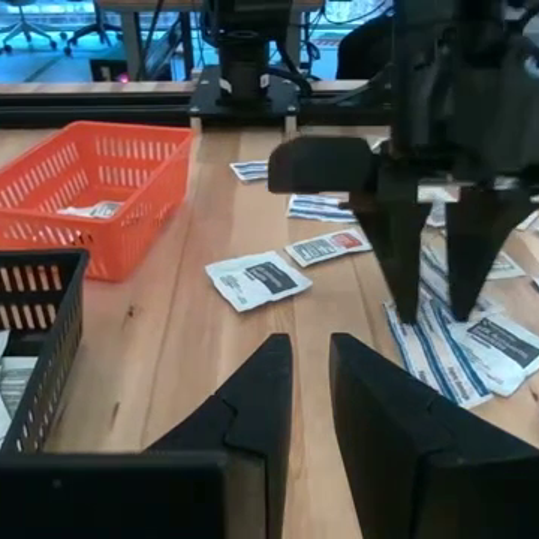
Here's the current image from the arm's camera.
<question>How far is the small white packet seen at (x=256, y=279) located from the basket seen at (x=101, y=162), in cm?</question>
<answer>approx. 20.0cm</answer>
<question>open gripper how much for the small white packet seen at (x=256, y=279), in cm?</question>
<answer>approx. 5.5cm</answer>
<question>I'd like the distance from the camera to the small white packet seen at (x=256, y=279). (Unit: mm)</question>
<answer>approx. 329mm</answer>
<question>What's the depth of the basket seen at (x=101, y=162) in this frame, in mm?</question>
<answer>approx. 429mm</answer>
